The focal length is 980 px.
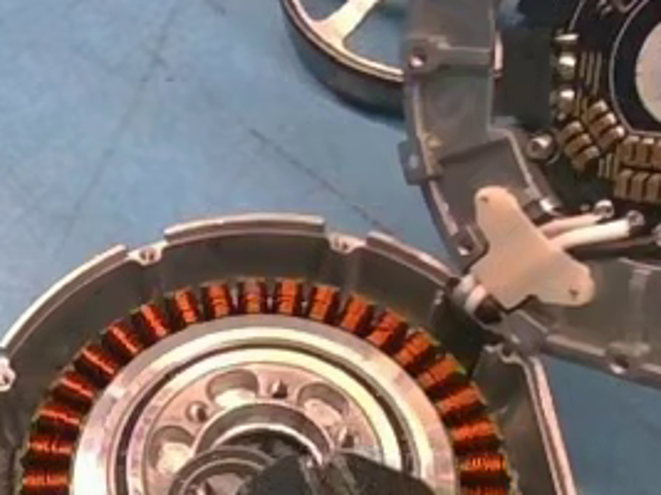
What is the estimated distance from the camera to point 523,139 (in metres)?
0.169

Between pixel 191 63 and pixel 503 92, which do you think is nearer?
pixel 503 92

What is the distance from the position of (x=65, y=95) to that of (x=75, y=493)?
0.135 meters

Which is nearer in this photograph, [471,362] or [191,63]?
[471,362]

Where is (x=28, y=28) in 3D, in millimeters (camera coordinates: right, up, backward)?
(-82, 60, -272)

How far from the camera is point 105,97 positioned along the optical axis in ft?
0.845

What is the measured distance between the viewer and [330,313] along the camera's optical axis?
0.588ft

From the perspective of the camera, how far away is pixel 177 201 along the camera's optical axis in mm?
235

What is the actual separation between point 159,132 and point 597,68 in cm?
12.1

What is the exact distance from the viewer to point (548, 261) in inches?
6.44

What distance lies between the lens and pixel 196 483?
15.2 centimetres

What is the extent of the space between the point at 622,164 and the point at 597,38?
0.063 feet

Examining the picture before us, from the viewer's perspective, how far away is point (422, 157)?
176mm

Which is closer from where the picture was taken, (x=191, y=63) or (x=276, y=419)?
(x=276, y=419)

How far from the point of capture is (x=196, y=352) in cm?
16.8

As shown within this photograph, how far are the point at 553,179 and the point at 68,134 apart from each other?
0.428 ft

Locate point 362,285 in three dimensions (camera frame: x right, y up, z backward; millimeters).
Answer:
(6, -7, -184)

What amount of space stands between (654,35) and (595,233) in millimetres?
29

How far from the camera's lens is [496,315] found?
6.72 inches

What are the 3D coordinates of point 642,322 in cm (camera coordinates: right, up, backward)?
(4.7, -1.2, -15.6)

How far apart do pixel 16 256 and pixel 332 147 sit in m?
0.081
